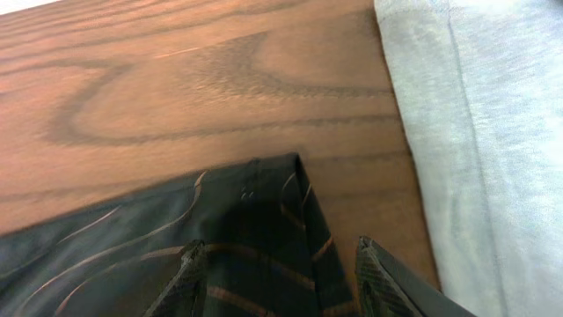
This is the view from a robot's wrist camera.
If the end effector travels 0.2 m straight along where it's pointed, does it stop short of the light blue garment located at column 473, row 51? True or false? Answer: False.
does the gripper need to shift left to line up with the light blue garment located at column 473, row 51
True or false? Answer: False.
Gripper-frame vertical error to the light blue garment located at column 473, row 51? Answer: Up by 0.062 m.
